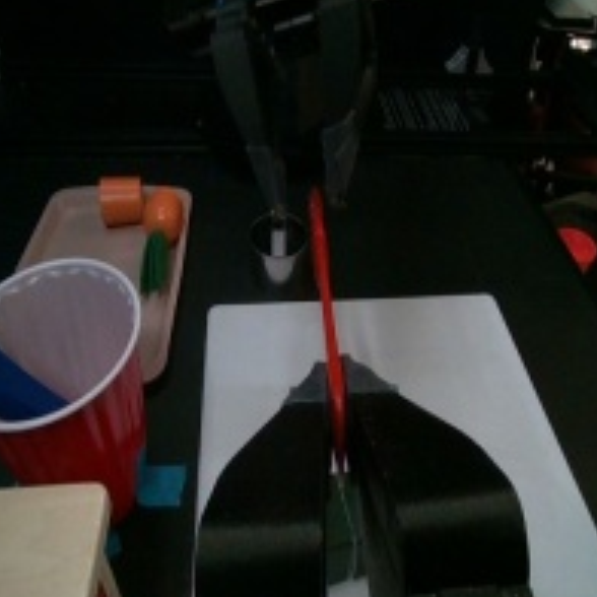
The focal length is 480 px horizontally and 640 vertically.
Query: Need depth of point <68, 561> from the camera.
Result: about 21.6 cm
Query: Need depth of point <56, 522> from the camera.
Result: about 22.6 cm
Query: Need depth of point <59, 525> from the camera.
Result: about 22.6 cm
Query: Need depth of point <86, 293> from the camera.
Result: about 33.2 cm
